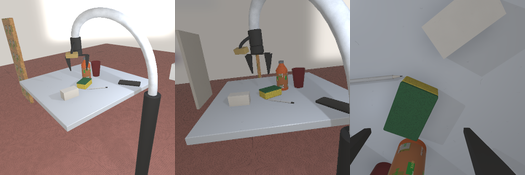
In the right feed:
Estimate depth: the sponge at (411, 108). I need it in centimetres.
It's 21.9 cm away.
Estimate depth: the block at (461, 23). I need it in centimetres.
It's 16.6 cm away.
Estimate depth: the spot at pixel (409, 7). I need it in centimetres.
It's 20.3 cm away.
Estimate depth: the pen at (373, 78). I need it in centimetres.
It's 23.5 cm away.
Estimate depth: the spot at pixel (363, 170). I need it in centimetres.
It's 32.4 cm away.
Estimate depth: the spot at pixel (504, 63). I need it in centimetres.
It's 23.5 cm away.
